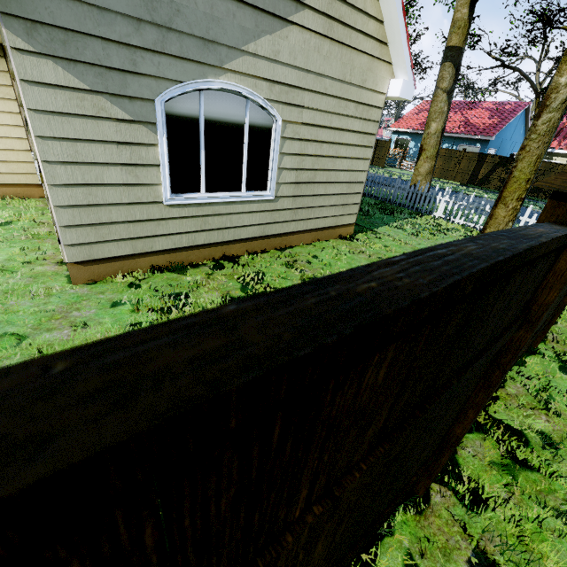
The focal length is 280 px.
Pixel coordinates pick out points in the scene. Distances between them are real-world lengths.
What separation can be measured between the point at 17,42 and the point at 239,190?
290cm

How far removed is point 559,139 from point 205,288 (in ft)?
102

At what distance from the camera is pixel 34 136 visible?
3047 mm

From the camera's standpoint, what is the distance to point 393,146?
1268 inches

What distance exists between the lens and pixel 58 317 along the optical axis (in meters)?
3.32

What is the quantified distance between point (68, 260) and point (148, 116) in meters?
2.13

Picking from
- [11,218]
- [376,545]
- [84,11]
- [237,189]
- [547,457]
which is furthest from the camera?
[11,218]

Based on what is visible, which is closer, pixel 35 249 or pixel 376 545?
pixel 376 545

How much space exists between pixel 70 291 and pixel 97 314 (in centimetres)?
72

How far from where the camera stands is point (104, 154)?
3.48 meters

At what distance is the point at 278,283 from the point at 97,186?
9.19 ft

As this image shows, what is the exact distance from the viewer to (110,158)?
11.6 ft

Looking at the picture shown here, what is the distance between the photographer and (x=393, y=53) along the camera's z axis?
17.9ft

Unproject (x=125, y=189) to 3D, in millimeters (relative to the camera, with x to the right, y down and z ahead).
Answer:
(-2108, -1258, 3779)

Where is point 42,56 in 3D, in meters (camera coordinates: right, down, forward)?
(-2.40, -2.27, 2.83)

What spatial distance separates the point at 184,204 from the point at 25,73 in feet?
6.74

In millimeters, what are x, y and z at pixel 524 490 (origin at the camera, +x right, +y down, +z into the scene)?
(1843, 1585, 2172)

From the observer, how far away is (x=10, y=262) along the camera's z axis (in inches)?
168

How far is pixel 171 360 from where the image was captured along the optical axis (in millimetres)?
213

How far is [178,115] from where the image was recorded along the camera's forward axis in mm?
3822

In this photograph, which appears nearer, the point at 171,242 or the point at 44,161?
the point at 44,161

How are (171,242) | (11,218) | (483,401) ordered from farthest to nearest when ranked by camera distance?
1. (11,218)
2. (171,242)
3. (483,401)

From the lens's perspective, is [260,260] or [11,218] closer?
[260,260]
